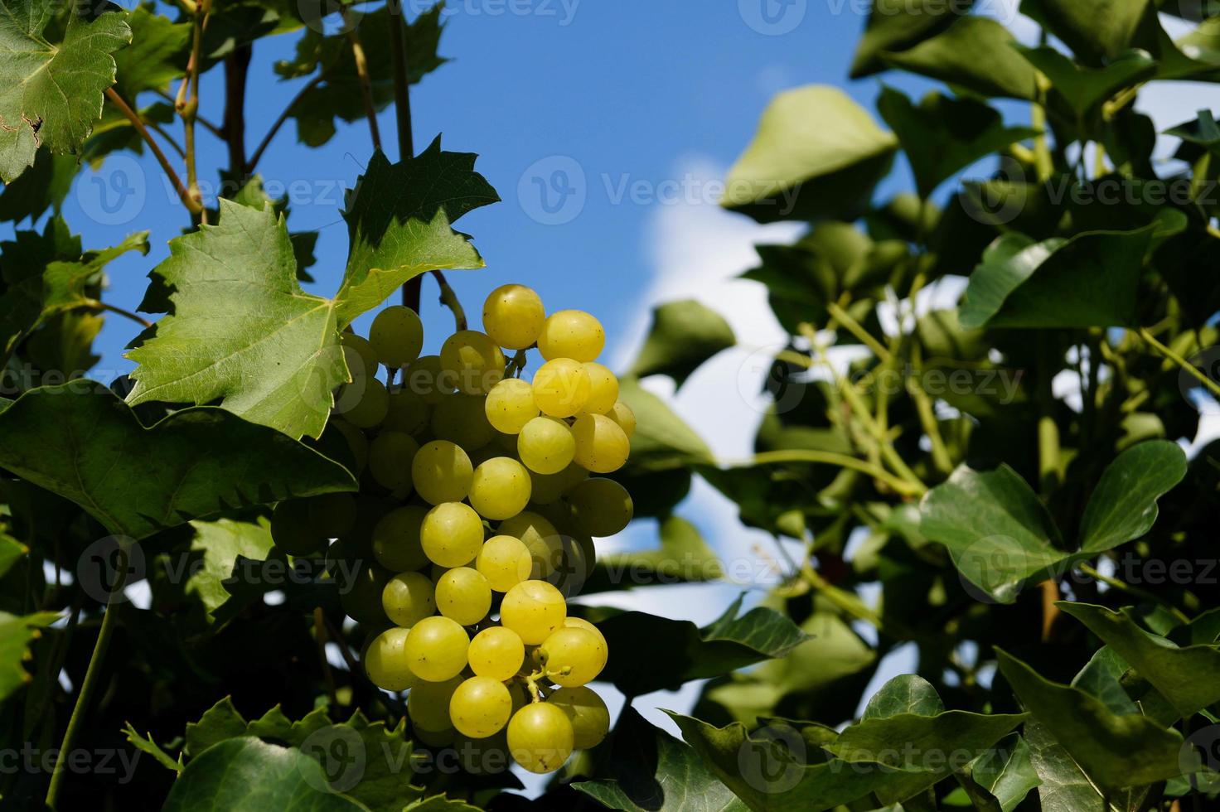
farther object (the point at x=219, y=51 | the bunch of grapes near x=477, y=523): point at x=219, y=51
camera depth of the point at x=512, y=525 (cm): 49.6
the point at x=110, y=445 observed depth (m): 0.453
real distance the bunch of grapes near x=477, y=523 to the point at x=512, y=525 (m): 0.018
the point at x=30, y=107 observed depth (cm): 51.8
